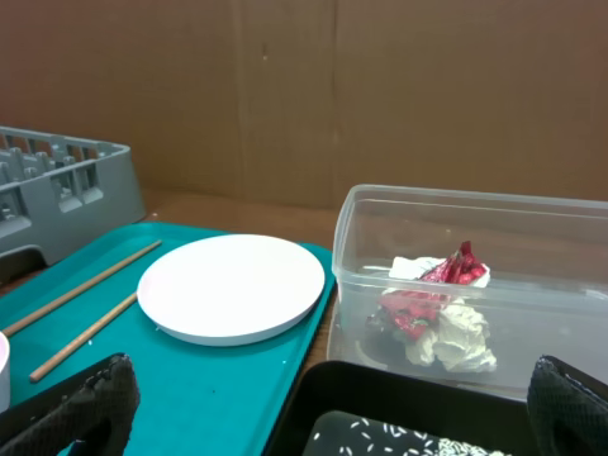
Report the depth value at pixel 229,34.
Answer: Its depth is about 579 mm.
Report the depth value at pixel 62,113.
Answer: Its depth is about 734 mm.
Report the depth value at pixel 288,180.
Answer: Its depth is about 651 mm.
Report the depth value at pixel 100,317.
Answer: Its depth is about 403 mm.
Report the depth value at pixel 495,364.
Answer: Its depth is about 299 mm.
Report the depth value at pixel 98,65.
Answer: Its depth is about 668 mm.
